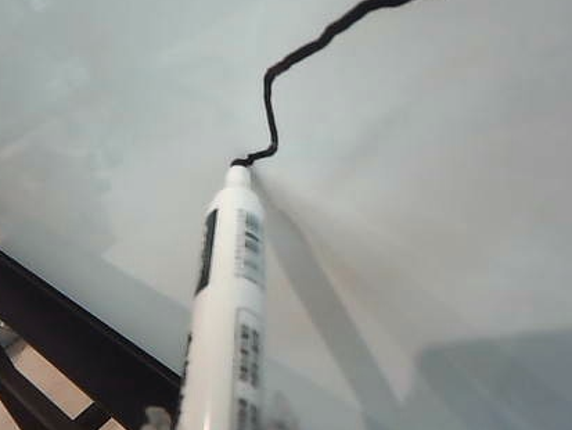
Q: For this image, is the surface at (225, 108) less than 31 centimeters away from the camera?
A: Yes
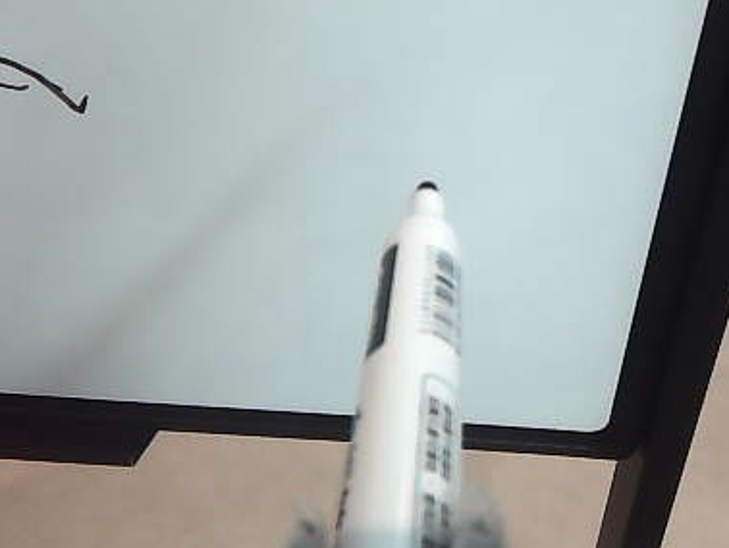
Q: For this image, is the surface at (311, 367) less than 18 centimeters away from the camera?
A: No
